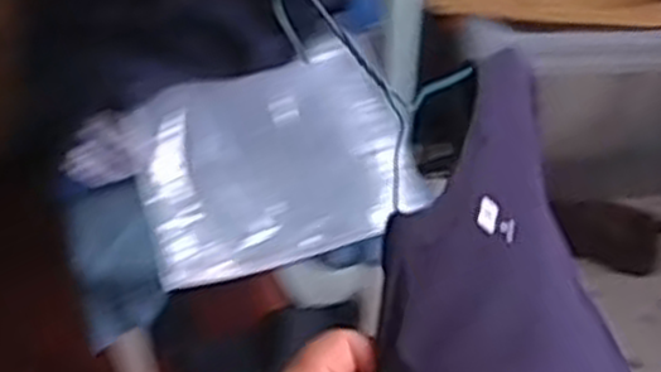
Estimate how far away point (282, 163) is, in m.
1.240
